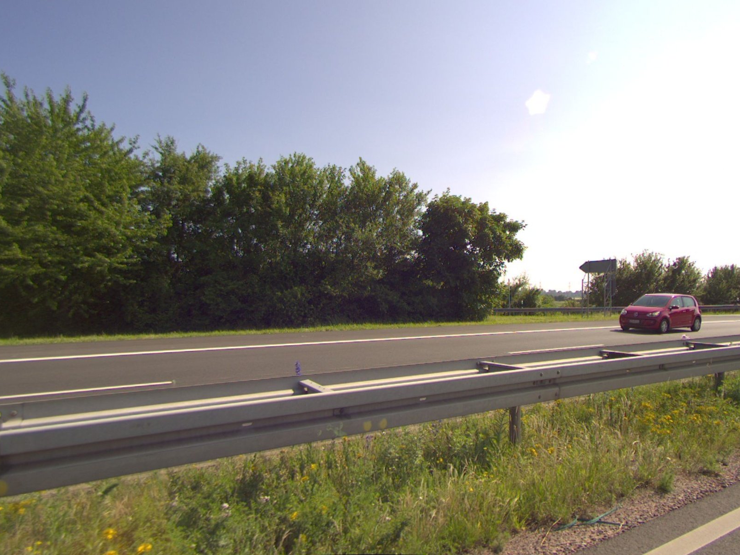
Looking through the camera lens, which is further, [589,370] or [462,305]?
[462,305]

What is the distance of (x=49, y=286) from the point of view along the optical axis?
2046cm

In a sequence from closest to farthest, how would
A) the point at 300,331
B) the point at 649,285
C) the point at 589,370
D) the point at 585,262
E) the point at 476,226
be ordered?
the point at 589,370 → the point at 300,331 → the point at 476,226 → the point at 585,262 → the point at 649,285

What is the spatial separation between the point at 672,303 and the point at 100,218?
2487 cm

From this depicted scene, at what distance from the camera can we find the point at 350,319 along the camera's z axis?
65.4 ft

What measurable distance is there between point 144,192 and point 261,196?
579 centimetres

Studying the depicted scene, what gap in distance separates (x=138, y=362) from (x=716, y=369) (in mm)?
9974

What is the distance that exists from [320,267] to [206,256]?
238 inches

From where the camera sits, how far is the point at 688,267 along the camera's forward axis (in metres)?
44.2

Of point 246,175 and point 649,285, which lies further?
point 649,285

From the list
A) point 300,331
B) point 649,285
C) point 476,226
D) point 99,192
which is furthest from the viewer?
point 649,285

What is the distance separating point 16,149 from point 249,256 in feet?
39.2

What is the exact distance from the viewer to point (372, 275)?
20.3 metres

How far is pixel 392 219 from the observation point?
851 inches

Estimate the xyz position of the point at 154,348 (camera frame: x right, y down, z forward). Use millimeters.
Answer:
(-5104, 1625, 10835)

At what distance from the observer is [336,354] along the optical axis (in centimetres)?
1057

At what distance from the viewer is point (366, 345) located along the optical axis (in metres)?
12.1

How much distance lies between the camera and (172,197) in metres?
23.6

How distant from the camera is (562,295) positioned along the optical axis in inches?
1925

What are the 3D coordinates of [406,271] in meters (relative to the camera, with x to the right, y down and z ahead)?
(1.93, -0.29, 23.82)

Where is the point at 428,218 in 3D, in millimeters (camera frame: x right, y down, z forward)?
(2931, -2844, 22766)

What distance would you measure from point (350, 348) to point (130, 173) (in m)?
17.6

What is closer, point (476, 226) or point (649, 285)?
point (476, 226)
